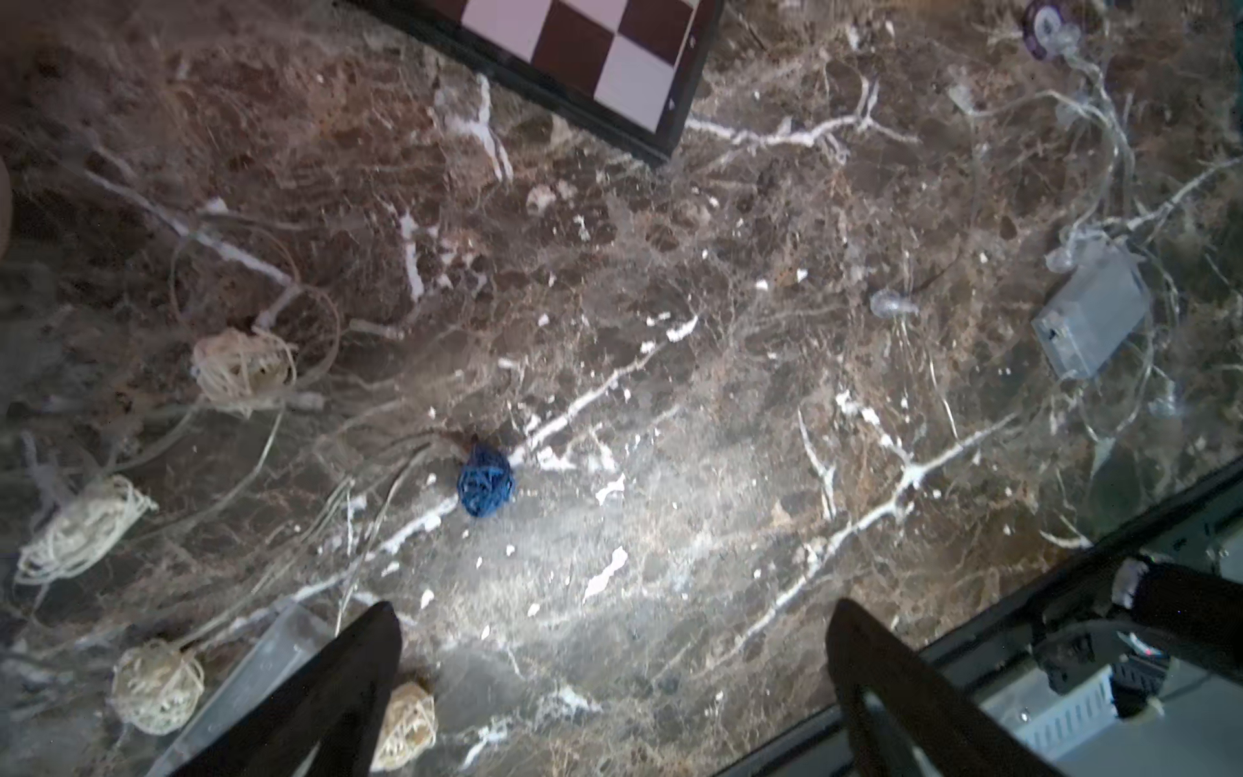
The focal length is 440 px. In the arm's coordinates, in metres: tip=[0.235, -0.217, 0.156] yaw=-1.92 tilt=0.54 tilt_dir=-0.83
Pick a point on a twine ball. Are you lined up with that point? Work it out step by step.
Twine ball: pixel (157, 675)
Where the gripper would land: (538, 479)
Offset right in the picture ≈ -0.159 m
Offset up in the picture ≈ -0.065 m
Picture right, in the arm's axes = (cos(yaw), sin(yaw)) = (cos(-1.92), sin(-1.92)) = (-0.342, -0.940)
Picture up, in the arm's axes = (-sin(yaw), cos(yaw)) = (0.940, -0.342)
Move = offset right × picture right + offset up × picture up = -0.159 × (-0.342, -0.940) + (-0.065) × (0.940, -0.342) = (-0.007, 0.172) m
New position = tip + move = (0.235, -0.217) + (-0.007, 0.172) = (0.228, -0.045) m
Length of the move = √((-0.007)² + 0.172²) = 0.172 m
Lined up (within 0.02 m)? 0.172 ≥ 0.02, so no
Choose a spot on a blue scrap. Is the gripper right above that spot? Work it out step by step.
Blue scrap: pixel (485, 481)
Where the gripper would land: (538, 479)
Offset right in the picture ≈ -0.027 m
Offset up in the picture ≈ 0.007 m
Picture right, in the arm's axes = (cos(yaw), sin(yaw)) = (cos(-1.92), sin(-1.92)) = (-0.342, -0.940)
Picture up, in the arm's axes = (-sin(yaw), cos(yaw)) = (0.940, -0.342)
Move = offset right × picture right + offset up × picture up = -0.027 × (-0.342, -0.940) + 0.007 × (0.940, -0.342) = (0.016, 0.023) m
New position = tip + move = (0.235, -0.217) + (0.016, 0.023) = (0.251, -0.194) m
Length of the move = √(0.016² + 0.023²) = 0.028 m
Lined up (within 0.02 m)? 0.028 ≥ 0.02, so no
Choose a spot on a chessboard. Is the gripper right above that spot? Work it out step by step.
Chessboard: pixel (606, 60)
Where the gripper would land: (538, 479)
Offset right in the picture ≈ 0.029 m
Offset up in the picture ≈ 0.192 m
Picture right, in the arm's axes = (cos(yaw), sin(yaw)) = (cos(-1.92), sin(-1.92)) = (-0.342, -0.940)
Picture up, in the arm's axes = (-sin(yaw), cos(yaw)) = (0.940, -0.342)
Move = offset right × picture right + offset up × picture up = 0.029 × (-0.342, -0.940) + 0.192 × (0.940, -0.342) = (0.171, -0.093) m
New position = tip + move = (0.235, -0.217) + (0.171, -0.093) = (0.406, -0.310) m
Length of the move = √(0.171² + (-0.093)²) = 0.195 m
Lined up (within 0.02 m)? 0.195 ≥ 0.02, so no
